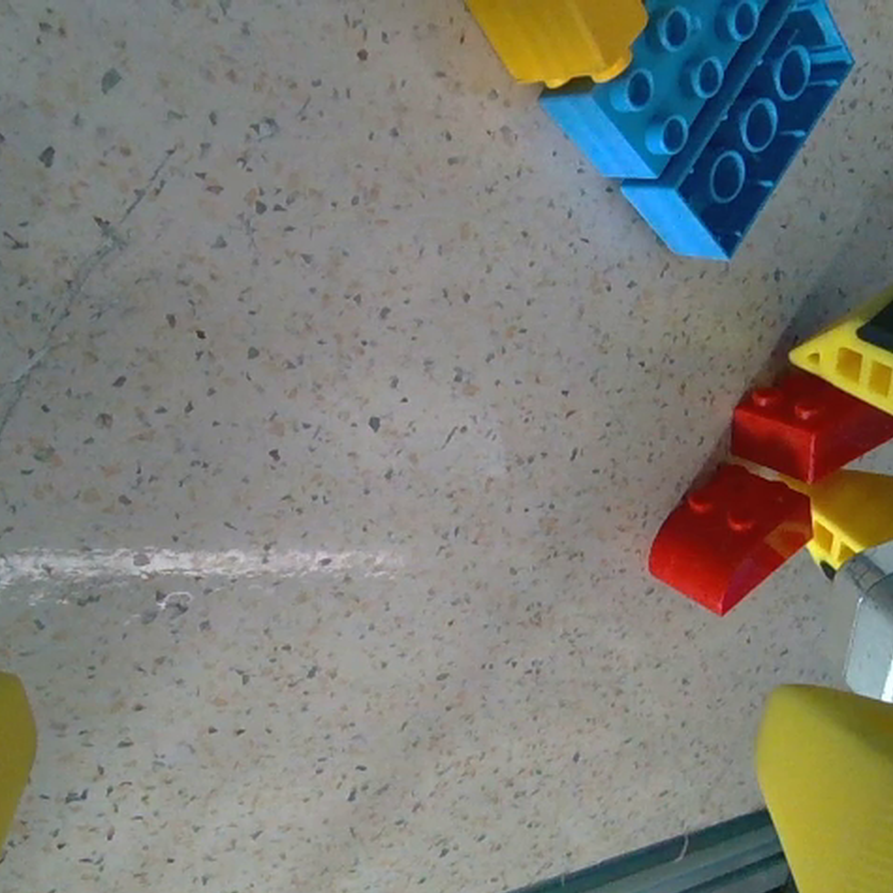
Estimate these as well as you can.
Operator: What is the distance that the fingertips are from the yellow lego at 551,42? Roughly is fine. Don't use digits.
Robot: Six inches.
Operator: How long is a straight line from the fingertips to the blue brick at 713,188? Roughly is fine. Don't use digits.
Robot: Seven inches.
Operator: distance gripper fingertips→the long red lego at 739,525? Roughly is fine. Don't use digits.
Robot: Eight inches.
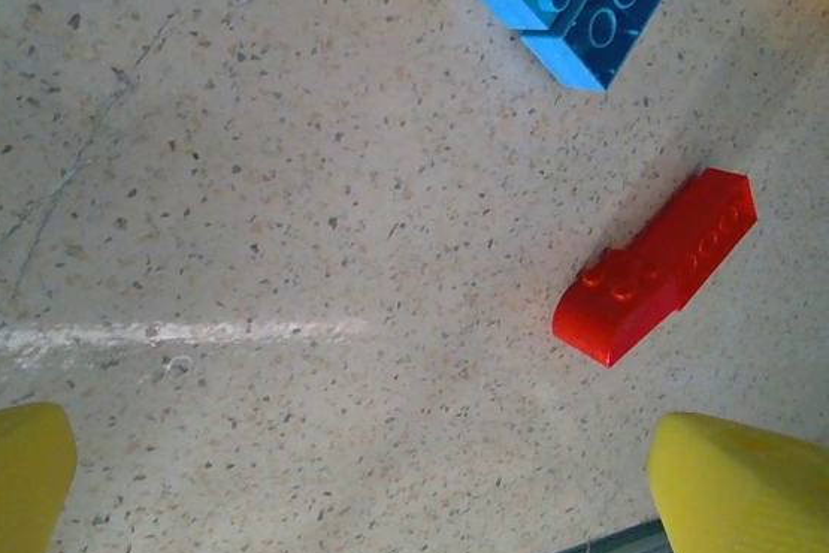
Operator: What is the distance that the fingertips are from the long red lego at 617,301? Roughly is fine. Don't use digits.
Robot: Eight inches.
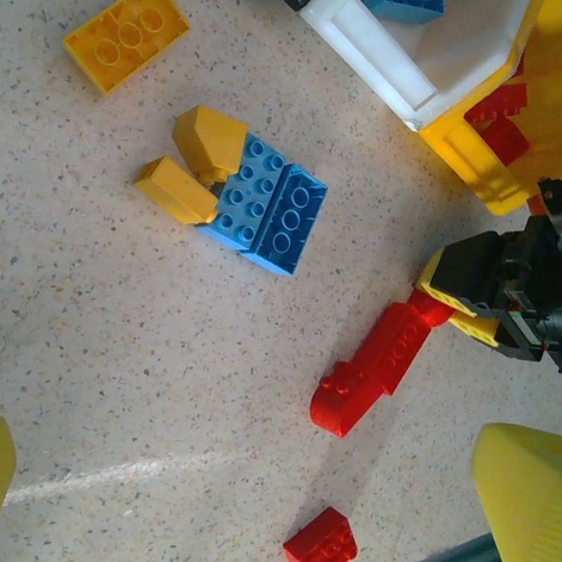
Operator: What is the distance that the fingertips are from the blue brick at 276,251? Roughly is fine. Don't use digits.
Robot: Eight inches.
